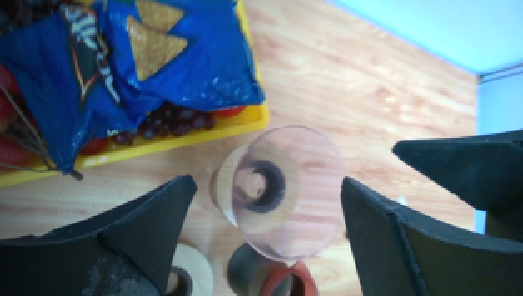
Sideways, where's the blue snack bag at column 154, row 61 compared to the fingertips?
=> left 0.123 m
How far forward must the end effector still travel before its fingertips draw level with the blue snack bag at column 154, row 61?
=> approximately 0.179 m
